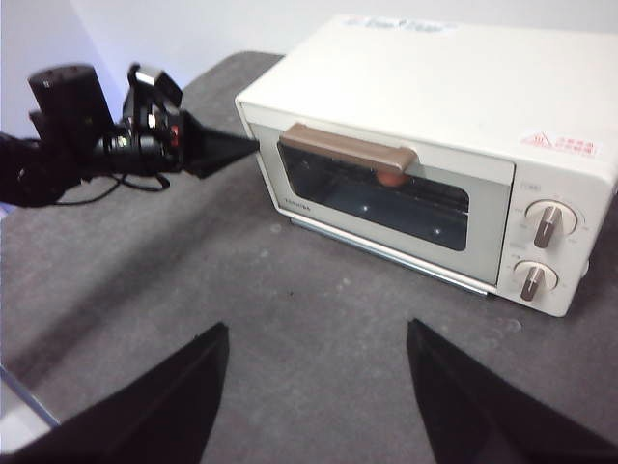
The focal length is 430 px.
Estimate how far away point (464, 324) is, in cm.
45.7
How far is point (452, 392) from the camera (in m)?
0.09
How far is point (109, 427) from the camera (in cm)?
7.2
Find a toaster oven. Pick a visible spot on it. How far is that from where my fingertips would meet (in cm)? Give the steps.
Where the fingertips would meet: at (320, 335), depth ≈ 12.3 cm
Toaster oven: at (449, 149), depth ≈ 35.3 cm
Ahead = object depth - fingertip depth = 35.3 - 12.3 = 23.0 cm
Right of the fingertips ≈ 10.6 cm
Down from the fingertips ≈ -9.5 cm
Straight-line distance = sqrt(ahead^2 + right^2 + down^2) = sqrt(23.0^2 + 10.6^2 + (-9.5)^2) = 27.0 cm
